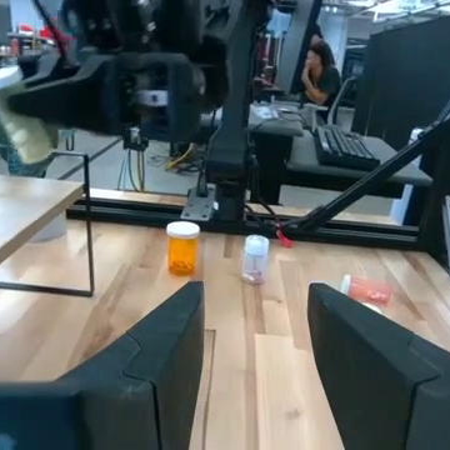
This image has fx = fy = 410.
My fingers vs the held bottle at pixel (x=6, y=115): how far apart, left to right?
0.156 m left
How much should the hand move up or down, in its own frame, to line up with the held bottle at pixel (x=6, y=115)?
0.034 m up
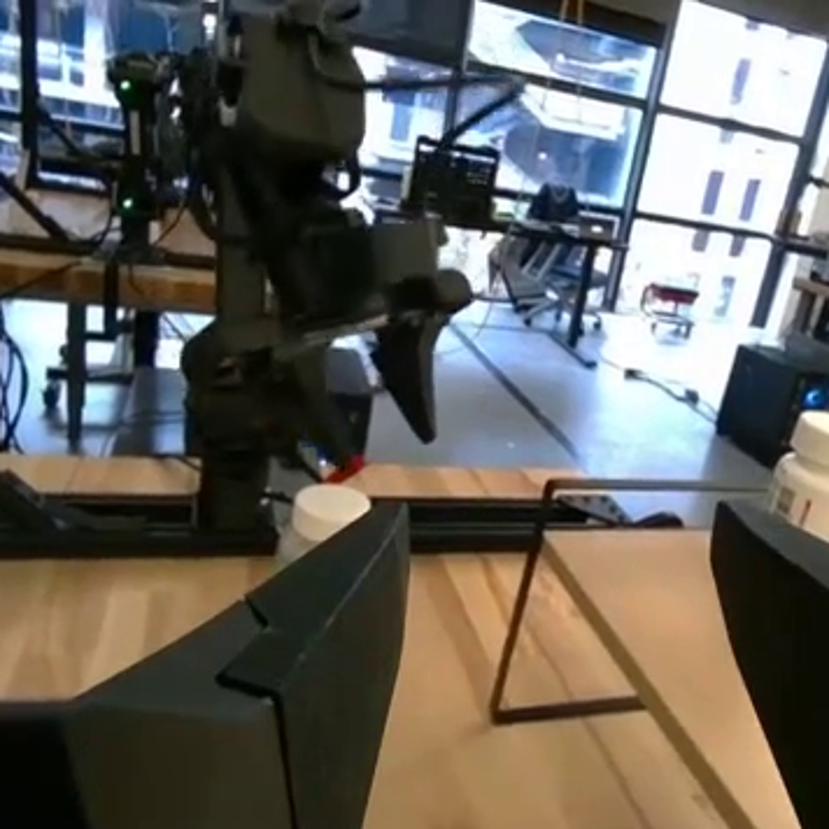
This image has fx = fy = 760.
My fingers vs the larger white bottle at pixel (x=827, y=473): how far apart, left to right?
0.161 m right
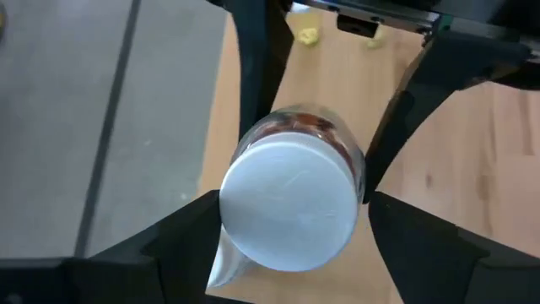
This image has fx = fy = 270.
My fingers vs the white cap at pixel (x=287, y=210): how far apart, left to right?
0.005 m left
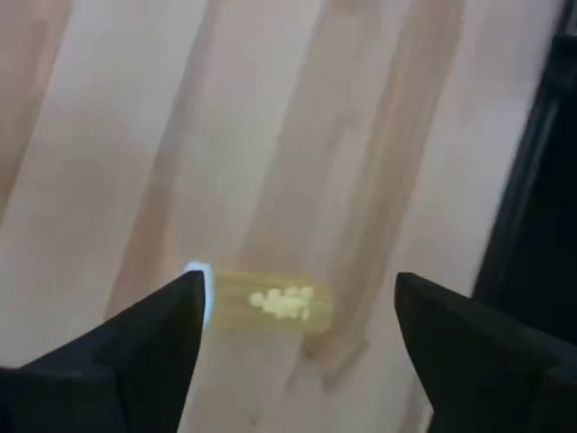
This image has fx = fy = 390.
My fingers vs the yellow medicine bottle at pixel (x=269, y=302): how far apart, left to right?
0.009 m left
